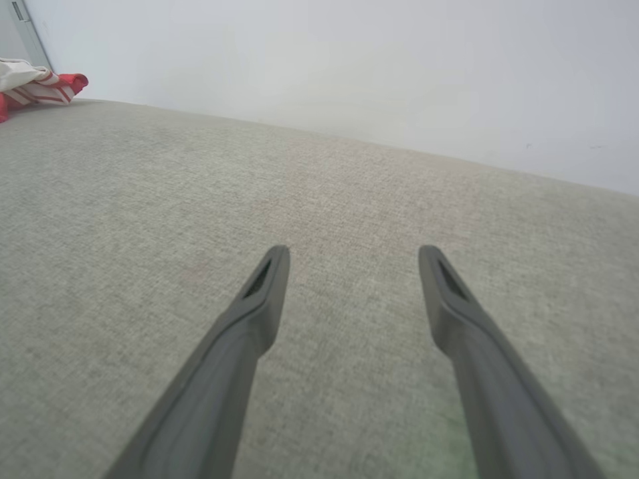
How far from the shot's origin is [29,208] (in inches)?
7.57

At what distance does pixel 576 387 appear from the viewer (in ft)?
0.311

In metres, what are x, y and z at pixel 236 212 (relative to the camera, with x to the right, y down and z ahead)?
(-0.045, -0.015, 0.182)

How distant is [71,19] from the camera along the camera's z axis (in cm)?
63.6

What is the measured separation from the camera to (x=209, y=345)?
0.247 ft

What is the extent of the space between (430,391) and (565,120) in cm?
39.5

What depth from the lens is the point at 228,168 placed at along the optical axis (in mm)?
229

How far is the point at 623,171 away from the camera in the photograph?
34.2 cm

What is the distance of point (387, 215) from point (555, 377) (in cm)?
10.6

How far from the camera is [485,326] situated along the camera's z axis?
72 mm

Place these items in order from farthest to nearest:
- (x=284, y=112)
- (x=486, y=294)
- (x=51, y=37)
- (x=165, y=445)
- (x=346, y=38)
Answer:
(x=51, y=37) → (x=284, y=112) → (x=346, y=38) → (x=486, y=294) → (x=165, y=445)

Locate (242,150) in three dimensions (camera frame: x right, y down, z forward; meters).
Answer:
(-0.060, -0.069, 0.261)

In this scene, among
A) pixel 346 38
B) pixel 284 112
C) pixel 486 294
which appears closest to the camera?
pixel 486 294

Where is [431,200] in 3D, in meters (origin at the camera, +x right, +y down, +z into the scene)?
(0.067, -0.024, 0.191)

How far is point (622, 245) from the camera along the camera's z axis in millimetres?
153

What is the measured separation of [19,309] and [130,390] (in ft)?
0.223

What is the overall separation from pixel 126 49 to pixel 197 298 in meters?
0.678

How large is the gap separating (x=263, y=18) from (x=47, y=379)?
496mm

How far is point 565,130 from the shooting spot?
350mm

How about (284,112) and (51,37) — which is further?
(51,37)

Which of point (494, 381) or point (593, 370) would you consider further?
point (593, 370)

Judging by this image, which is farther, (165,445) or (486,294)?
(486,294)
